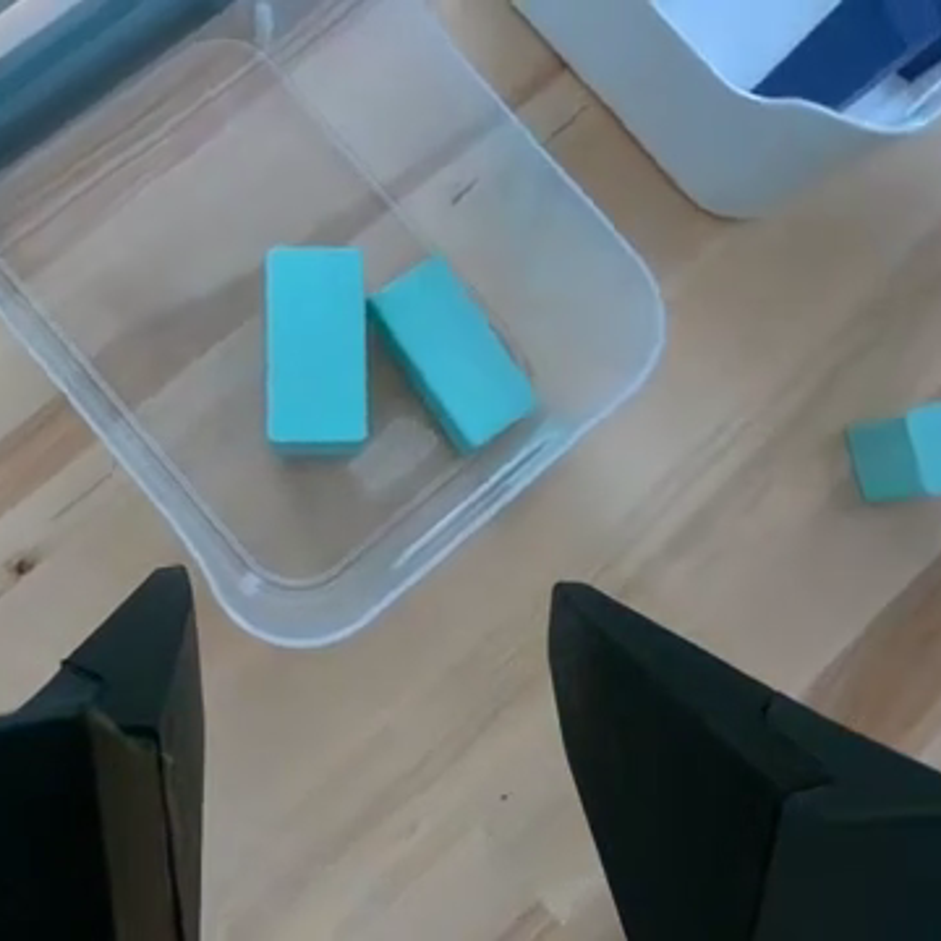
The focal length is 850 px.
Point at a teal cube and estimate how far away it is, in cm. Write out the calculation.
Pixel: (448, 348)
Endpoints: (401, 275), (502, 431)
Apparent span = sqrt((502 - 401)^2 + (431 - 275)^2) = 186 px
True span ≈ 6.1 cm
Distance from the camera = focal length * true span / apparent span = 850 * 6.1 / 186 = 27.9 cm
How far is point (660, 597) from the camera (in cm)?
29.4
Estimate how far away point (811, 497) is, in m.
0.304
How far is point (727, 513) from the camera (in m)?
0.300
